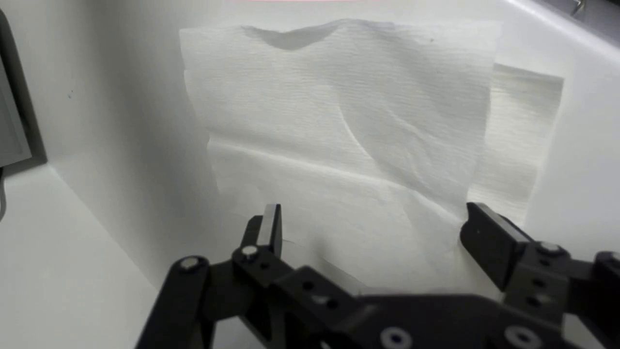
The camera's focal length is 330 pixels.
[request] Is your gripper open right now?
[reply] Yes, it's open.
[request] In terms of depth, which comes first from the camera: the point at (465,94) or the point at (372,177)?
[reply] The closer one is the point at (465,94).
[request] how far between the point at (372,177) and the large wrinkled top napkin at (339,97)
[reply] It's about 0.050m.
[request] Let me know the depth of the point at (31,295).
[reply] Maybe 0.502m.
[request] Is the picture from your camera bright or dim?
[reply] The picture is somewhat dim, with greyish shadows over the white surfaces.
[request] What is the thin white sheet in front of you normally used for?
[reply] Wiping or cleaning things.
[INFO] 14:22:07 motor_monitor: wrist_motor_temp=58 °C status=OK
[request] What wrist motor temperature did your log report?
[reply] The log reported a wrist motor temperature of 58 °C.
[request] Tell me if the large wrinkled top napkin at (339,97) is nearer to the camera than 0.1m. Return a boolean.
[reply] False
